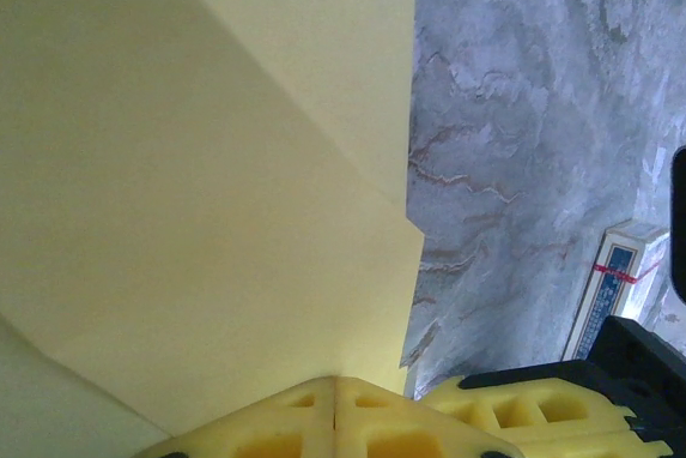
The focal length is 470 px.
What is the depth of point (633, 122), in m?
0.20
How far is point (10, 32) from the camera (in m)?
0.04
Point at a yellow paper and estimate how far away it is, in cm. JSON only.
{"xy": [141, 202], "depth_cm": 5.1}
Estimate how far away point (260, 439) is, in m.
0.07
